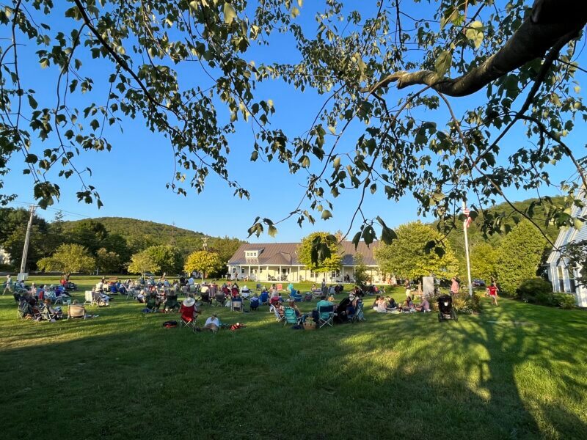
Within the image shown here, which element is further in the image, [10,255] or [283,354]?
[10,255]

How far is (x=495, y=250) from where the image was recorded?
40844mm

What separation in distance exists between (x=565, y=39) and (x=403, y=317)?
15921 millimetres

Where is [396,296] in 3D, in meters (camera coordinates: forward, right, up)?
(30.53, 8.78, -6.53)

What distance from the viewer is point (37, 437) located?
457 centimetres

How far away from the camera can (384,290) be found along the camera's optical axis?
3759cm

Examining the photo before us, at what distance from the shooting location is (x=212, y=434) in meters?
4.75

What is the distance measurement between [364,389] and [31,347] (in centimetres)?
893

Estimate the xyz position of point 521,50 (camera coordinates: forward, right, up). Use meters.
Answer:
(1.95, 1.24, 0.92)

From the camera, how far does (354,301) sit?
16.1 metres

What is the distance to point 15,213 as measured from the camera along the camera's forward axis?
6725cm

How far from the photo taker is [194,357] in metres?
8.52

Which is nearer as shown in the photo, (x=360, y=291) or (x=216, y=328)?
(x=216, y=328)

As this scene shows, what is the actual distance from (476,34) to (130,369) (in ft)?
27.4

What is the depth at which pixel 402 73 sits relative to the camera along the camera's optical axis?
3.46 meters

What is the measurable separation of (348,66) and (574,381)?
7.34m

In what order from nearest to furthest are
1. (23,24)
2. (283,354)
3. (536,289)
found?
(23,24), (283,354), (536,289)

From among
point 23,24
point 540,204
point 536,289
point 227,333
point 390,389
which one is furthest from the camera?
point 536,289

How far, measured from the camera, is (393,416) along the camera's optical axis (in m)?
5.29

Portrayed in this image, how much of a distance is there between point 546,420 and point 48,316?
53.0 feet

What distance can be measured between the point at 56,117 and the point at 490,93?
13.4ft

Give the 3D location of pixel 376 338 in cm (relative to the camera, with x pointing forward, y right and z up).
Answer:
(1133, 263, -374)

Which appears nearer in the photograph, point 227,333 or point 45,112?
point 45,112
